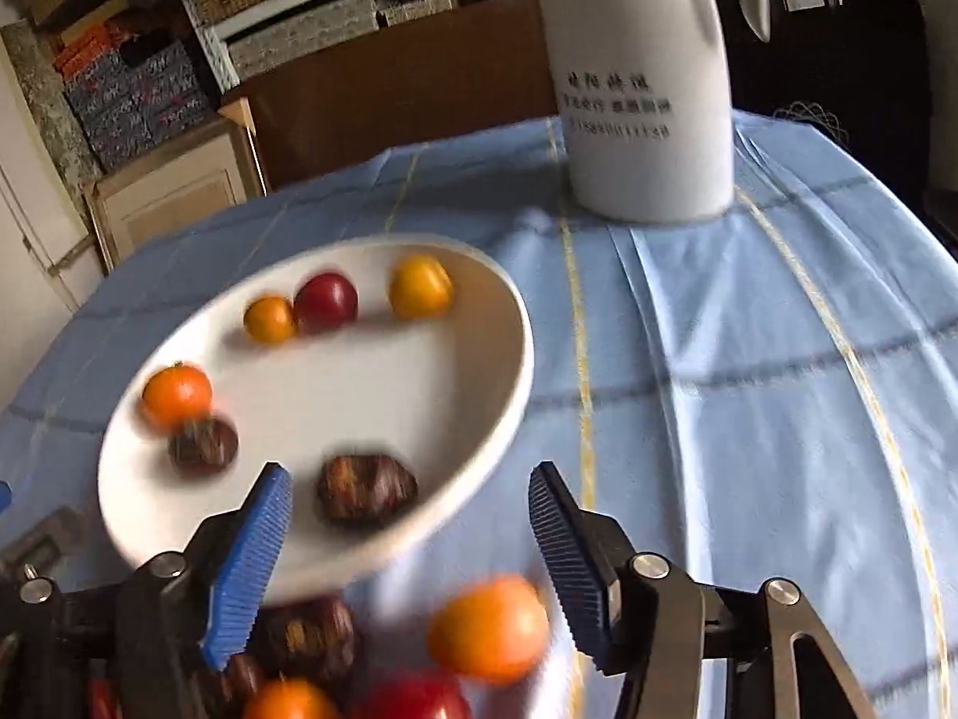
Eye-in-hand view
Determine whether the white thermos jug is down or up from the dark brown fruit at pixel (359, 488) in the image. up
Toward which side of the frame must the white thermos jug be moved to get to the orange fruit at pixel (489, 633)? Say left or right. left
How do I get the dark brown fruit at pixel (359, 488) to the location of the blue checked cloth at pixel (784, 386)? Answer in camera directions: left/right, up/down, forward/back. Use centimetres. right by 20.1 / up by 3.7 / back by 0.2
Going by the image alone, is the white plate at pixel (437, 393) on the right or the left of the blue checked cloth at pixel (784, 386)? left
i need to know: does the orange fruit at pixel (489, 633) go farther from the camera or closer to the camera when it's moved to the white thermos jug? farther
